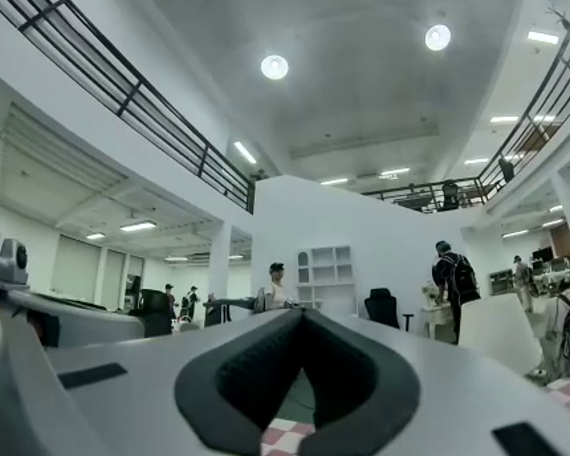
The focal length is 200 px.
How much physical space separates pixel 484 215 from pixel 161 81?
752.5cm

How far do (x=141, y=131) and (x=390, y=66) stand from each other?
17.401 ft

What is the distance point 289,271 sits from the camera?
3.625m

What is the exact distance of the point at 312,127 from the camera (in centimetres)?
577.9

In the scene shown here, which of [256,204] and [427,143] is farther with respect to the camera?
[427,143]

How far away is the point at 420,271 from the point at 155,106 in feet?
15.848

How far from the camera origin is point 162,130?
8.513 feet

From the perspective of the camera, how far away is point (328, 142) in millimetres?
6382

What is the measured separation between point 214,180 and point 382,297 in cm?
354.1

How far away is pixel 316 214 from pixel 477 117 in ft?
16.480

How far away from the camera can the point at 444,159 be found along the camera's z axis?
5.650 meters

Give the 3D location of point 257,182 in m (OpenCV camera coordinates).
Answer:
(-0.650, -1.072, 4.643)

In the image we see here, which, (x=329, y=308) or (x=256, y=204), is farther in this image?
(x=256, y=204)

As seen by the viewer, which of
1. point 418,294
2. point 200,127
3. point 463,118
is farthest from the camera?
point 463,118

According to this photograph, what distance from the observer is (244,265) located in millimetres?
6612

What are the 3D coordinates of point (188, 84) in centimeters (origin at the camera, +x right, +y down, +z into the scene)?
(-188.7, -267.8, 312.0)

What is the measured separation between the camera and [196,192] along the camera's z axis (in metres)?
2.909

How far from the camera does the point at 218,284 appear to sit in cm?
312.7

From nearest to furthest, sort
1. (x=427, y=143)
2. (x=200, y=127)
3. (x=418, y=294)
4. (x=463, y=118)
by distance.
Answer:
(x=418, y=294) → (x=200, y=127) → (x=463, y=118) → (x=427, y=143)

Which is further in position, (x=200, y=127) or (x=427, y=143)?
(x=427, y=143)

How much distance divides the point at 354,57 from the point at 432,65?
6.617ft

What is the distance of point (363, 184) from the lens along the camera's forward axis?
7.988m

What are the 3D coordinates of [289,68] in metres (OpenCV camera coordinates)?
(0.040, -3.649, 3.811)
